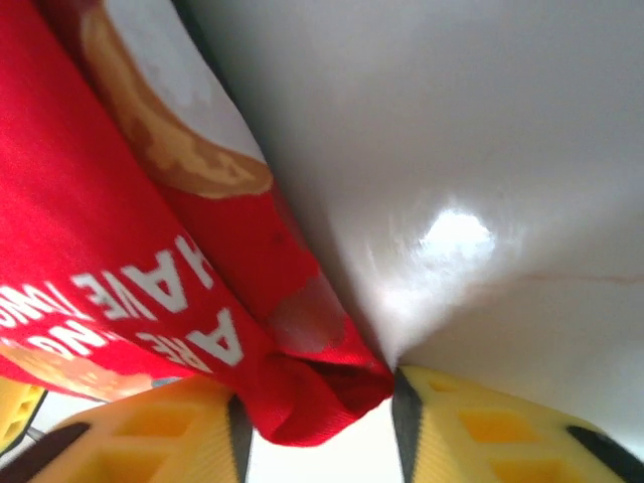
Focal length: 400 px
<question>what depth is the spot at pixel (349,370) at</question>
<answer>about 0.089 metres</answer>
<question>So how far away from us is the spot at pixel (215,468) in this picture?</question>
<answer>about 0.063 metres</answer>
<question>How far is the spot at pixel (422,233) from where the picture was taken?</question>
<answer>about 0.066 metres</answer>
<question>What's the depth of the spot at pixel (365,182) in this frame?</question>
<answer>about 0.064 metres</answer>
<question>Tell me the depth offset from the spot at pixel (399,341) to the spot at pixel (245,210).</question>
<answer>about -0.021 metres</answer>
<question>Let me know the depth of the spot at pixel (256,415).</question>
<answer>about 0.076 metres</answer>
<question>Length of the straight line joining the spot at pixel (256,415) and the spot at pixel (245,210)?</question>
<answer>about 0.041 metres</answer>
